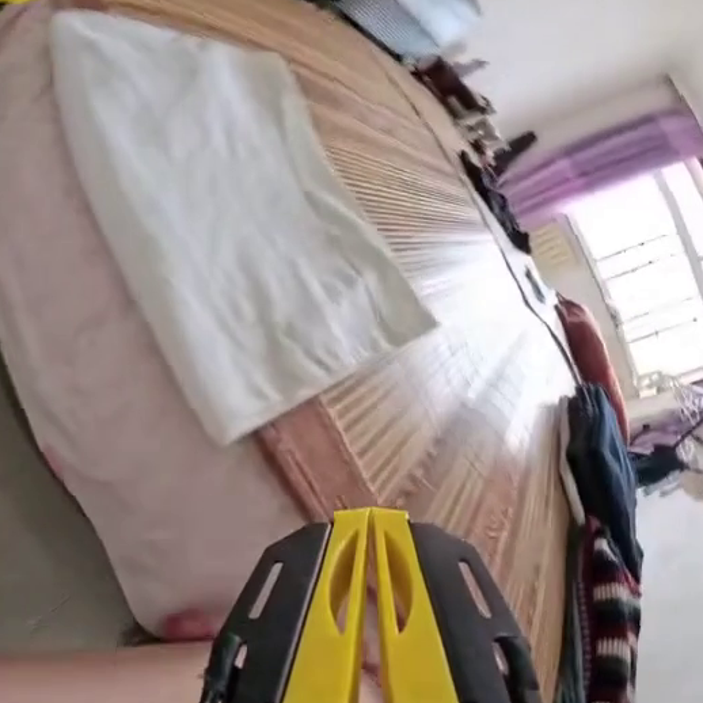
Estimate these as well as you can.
what depth is the spot at pixel 567,642 at
(in centimeters)
The picture puts the spot at pixel 567,642 at a depth of 44.7 cm.
Estimate the distance from the camera to the spot at pixel 384,306. (in centimeters)
The distance from the camera to the spot at pixel 384,306 is 51.7 cm.
Farther one, the spot at pixel 384,395 or the spot at pixel 700,654?
For the spot at pixel 384,395 versus the spot at pixel 700,654, the deeper object is the spot at pixel 700,654.
depth of the spot at pixel 509,179
(in centimeters)
The spot at pixel 509,179 sits 463.4 cm from the camera.
What is the distance between the camera and the spot at pixel 616,661 (centimeters)?
Seen from the camera, the spot at pixel 616,661 lies at a depth of 40.3 cm.
Find the depth of the spot at pixel 559,219. (in centimeters)
The spot at pixel 559,219 lies at roughly 458.2 cm from the camera.
